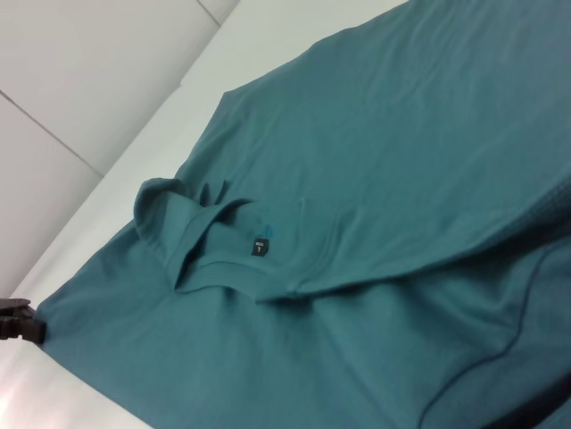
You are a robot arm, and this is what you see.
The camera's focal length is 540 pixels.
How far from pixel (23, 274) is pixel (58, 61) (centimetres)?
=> approx. 36.6 cm
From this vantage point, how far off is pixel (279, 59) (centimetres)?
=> approx. 70.5 cm
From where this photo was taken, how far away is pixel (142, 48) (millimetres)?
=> approx. 1034 mm
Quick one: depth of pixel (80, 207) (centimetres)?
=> approx. 92.3 cm
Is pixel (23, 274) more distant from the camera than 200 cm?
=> no
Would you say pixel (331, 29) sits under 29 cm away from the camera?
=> no
